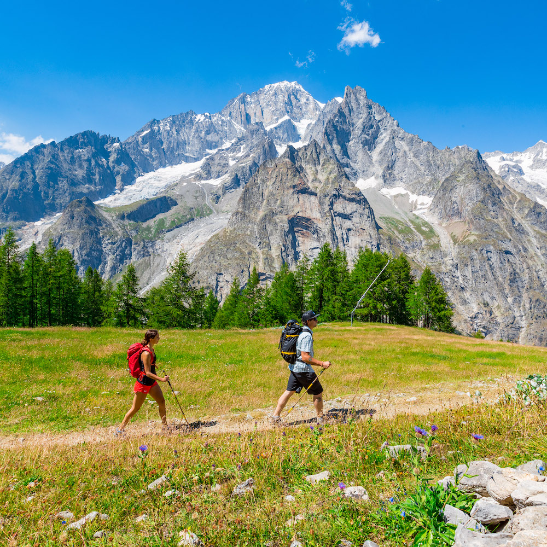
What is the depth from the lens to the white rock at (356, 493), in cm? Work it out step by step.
Opposite edges: (343, 492), (367, 493)
Real size across the view: about 30.7 cm
Size in the image = sqrt((367 - 343)^2 + (493 - 492)^2) = 24 px
Focal length: about 300 px
Distance = focal length * real size / size in the image = 300 * 30.7 / 24 = 383.8 cm
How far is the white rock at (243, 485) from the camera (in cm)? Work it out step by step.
Opposite edges: (232, 494), (254, 481)
Real size across the view: about 37.7 cm
Size in the image = sqrt((254 - 232)^2 + (494 - 481)^2) = 26 px
Distance = focal length * real size / size in the image = 300 * 37.7 / 26 = 435.0 cm
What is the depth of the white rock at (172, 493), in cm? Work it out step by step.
Opposite edges: (164, 494), (179, 492)
Real size across the view: about 22.4 cm
Size in the image = sqrt((179 - 164)^2 + (494 - 492)^2) = 15 px
Distance = focal length * real size / size in the image = 300 * 22.4 / 15 = 448.0 cm
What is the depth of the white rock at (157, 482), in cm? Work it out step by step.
Opposite edges: (148, 489), (166, 476)
Real size across the view: about 34.1 cm
Size in the image = sqrt((166 - 148)^2 + (489 - 476)^2) = 22 px
Distance = focal length * real size / size in the image = 300 * 34.1 / 22 = 465.0 cm
